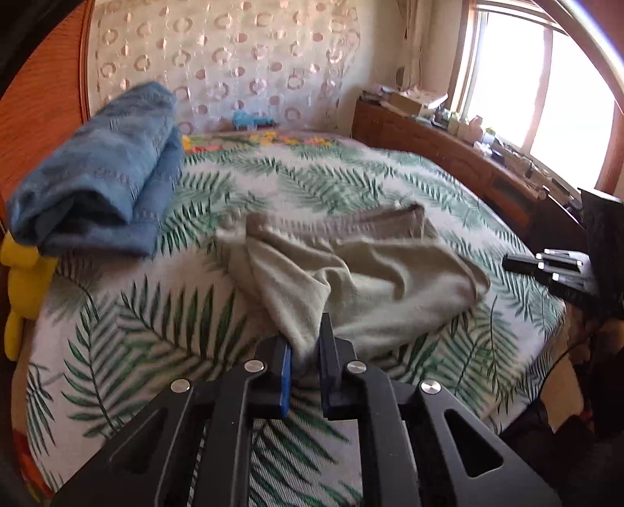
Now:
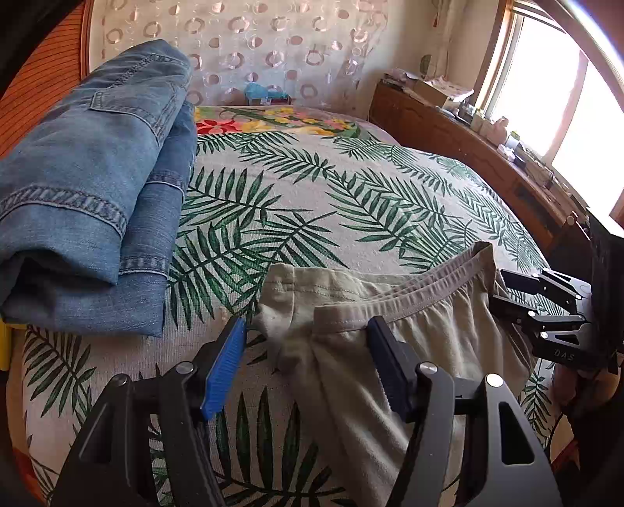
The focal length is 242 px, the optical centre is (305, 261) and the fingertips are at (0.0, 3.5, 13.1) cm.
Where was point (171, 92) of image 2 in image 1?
[164, 120]
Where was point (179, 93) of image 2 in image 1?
[169, 121]
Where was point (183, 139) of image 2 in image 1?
[174, 152]
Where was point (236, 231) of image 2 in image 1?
[207, 206]
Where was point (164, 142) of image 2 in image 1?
[161, 153]
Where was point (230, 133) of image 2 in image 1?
[210, 151]
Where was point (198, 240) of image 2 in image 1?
[182, 211]
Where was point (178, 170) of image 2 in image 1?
[170, 171]
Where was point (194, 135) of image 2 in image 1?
[181, 150]
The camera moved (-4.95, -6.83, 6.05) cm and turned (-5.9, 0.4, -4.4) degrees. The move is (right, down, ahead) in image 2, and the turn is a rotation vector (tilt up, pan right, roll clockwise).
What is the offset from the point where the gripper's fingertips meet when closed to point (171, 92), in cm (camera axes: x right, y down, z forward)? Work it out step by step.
In image 1: (164, 120)
Lens distortion: too large to triangulate
Depth by eye ≈ 13.8 cm
Right of the camera ≈ -11.0 cm
Down from the camera ≈ -13.9 cm
From the fingertips = (right, down, depth) - fingertips = (-11.0, -13.9, 13.8) - (0.0, 3.5, 13.1) = (-11.0, -17.4, 0.7) cm
Would the fingertips close on that exact spot? no
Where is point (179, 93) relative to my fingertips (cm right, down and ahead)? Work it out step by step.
In image 1: (169, 121)
Lens distortion: too large to triangulate
Depth by eye ≈ 14.8 cm
Right of the camera ≈ -10.8 cm
Down from the camera ≈ -14.4 cm
From the fingertips = (right, down, depth) - fingertips = (-10.8, -14.4, 14.8) - (0.0, 3.5, 13.1) = (-10.8, -17.9, 1.7) cm
Would the fingertips close on that exact spot? no
